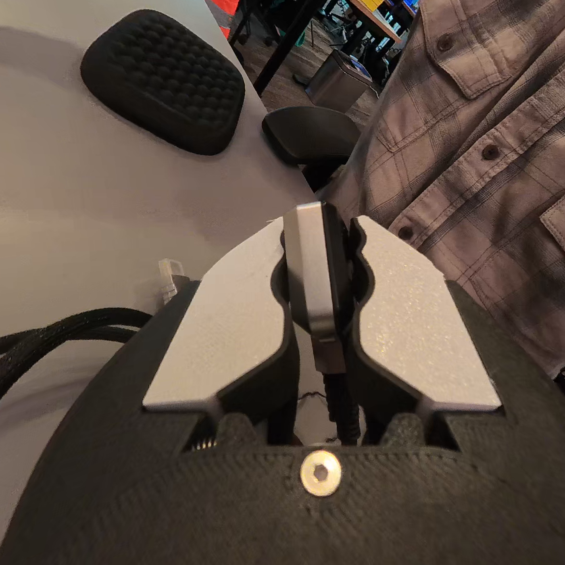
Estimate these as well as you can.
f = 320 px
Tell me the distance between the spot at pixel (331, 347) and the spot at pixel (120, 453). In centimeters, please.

About 5.8 cm.

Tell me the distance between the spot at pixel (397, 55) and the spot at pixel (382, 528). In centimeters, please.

About 494.6 cm.

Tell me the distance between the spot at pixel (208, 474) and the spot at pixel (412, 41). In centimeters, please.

About 35.0 cm.

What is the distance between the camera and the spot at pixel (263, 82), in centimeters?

The camera is 68.0 cm from the spot at pixel (263, 82).

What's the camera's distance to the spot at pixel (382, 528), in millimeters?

Estimated at 46 mm.

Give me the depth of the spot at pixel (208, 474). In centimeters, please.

Somewhere near 5.4 cm.

